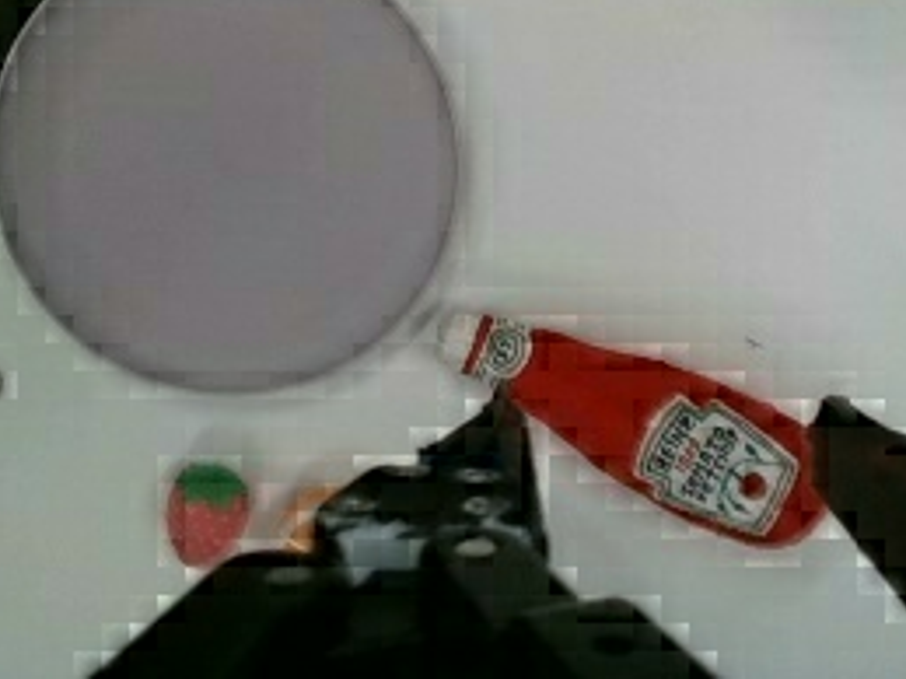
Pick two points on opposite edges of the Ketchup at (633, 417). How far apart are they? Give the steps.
Physical size ≈ 6.2 cm
Endpoints: (610, 473), (656, 363)
Size in pixels = sqrt((656 - 610)^2 + (473 - 363)^2) = 119 px
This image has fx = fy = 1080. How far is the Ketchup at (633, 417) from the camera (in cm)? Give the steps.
Depth = focal length * physical size / size in pixels = 1080 * 6.2 / 119 = 56.3 cm
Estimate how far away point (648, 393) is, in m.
0.560
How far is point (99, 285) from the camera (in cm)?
54.5
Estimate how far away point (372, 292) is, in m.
0.560
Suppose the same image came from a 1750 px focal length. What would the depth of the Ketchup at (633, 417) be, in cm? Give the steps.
Depth = focal length * physical size / size in pixels = 1750 * 6.2 / 119 = 91.2 cm
